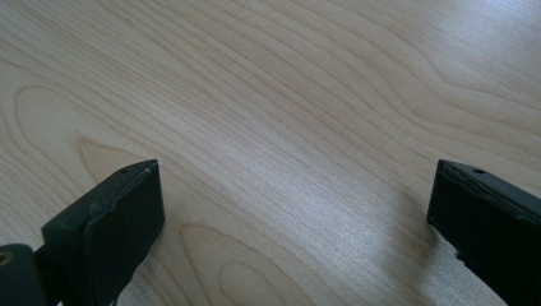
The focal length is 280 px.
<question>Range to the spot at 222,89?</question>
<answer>12.3 cm</answer>
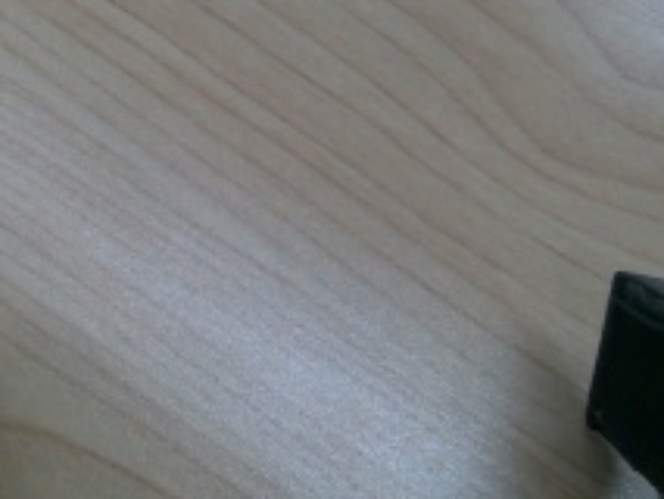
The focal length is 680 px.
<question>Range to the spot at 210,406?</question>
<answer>9.8 cm</answer>
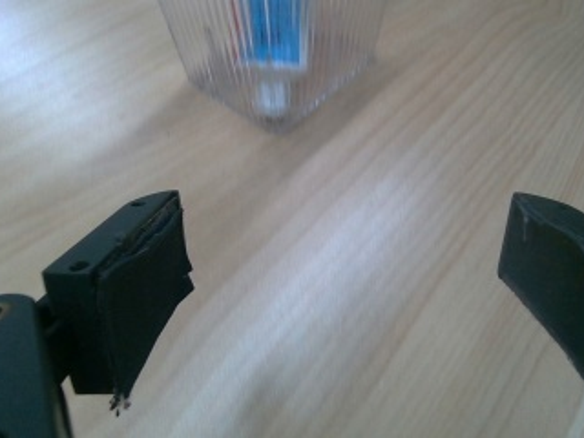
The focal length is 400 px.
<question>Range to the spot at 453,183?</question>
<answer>20.3 cm</answer>
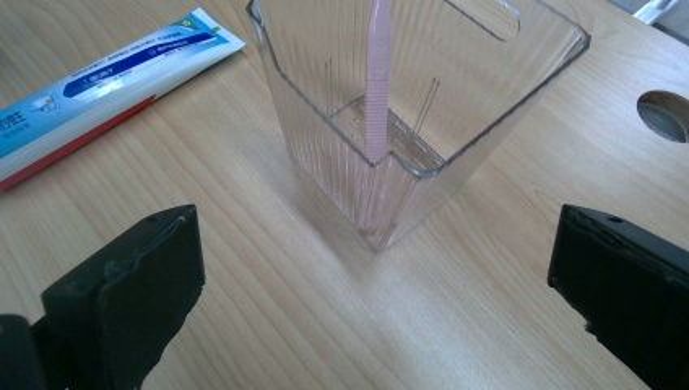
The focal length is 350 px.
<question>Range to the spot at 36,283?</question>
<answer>19.8 cm</answer>
